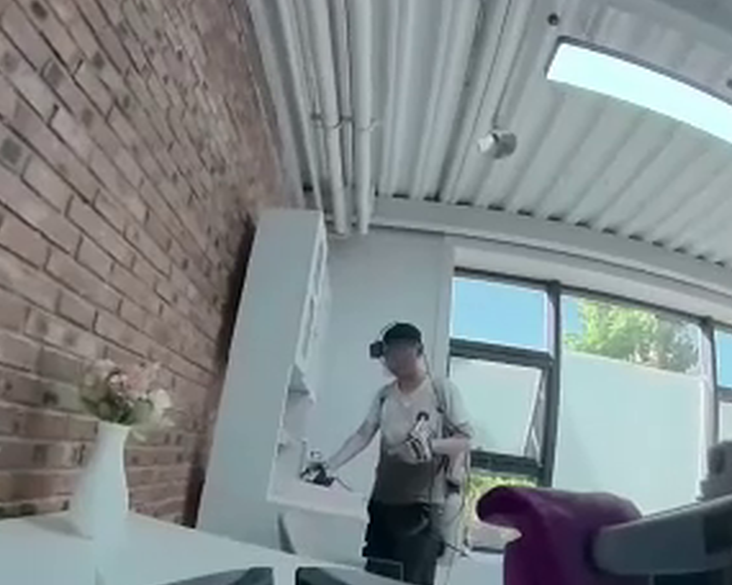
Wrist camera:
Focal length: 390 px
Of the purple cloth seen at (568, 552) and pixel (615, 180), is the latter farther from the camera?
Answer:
yes
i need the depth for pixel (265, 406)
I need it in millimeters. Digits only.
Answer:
1310
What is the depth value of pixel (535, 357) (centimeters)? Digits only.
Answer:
309.3
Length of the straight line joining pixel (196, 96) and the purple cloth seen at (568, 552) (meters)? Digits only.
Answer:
1.330
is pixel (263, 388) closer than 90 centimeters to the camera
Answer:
no
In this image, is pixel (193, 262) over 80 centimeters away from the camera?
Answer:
yes
